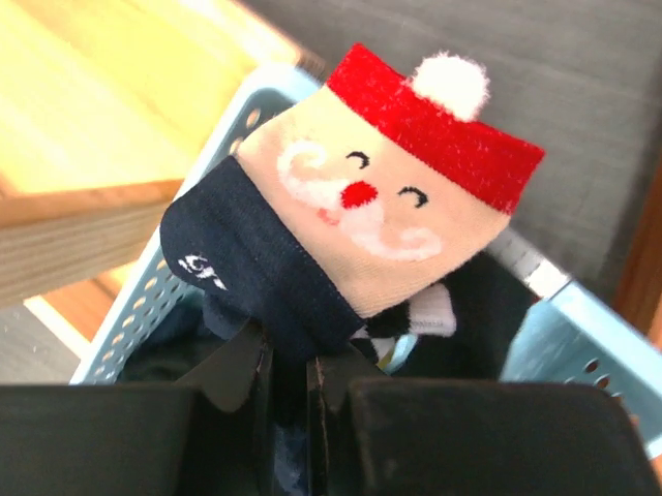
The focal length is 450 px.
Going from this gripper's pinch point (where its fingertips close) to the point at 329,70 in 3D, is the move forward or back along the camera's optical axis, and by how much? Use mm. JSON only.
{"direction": "forward", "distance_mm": 102}

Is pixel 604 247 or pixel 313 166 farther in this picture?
pixel 604 247

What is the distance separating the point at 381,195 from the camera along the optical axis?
0.357 ft

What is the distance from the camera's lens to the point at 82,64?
0.948ft

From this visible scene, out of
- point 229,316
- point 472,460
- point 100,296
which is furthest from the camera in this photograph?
point 100,296

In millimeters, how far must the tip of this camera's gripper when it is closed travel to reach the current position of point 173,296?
145

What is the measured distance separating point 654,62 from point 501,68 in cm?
6.4

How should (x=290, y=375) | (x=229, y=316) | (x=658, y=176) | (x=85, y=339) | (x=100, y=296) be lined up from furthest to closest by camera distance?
(x=100, y=296), (x=85, y=339), (x=658, y=176), (x=229, y=316), (x=290, y=375)

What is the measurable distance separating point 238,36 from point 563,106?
6.29 inches

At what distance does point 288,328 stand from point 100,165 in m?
0.26

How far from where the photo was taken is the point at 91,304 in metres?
0.30

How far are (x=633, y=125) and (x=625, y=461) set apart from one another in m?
0.23

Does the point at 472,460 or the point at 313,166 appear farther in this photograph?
the point at 313,166

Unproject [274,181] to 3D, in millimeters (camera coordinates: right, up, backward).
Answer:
(-14, 17, -113)

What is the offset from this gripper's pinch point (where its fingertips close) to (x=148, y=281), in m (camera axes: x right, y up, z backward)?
(-0.083, 0.002, -0.082)

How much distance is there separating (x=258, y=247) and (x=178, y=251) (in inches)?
1.06

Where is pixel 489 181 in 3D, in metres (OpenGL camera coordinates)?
(0.036, 0.015, -0.106)

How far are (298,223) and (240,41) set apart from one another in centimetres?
13.9

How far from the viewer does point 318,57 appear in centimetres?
24.9

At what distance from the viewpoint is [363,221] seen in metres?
0.11

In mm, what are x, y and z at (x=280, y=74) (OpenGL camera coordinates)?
(-20, 68, -174)

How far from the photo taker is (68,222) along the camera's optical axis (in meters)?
0.17

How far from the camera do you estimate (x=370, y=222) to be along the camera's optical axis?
0.354 feet

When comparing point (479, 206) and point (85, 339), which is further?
point (85, 339)

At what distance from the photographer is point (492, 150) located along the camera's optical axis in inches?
4.17

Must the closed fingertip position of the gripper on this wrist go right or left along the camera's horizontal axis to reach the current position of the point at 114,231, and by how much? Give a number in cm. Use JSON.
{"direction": "left", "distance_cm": 8.7}

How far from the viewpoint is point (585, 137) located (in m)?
0.23
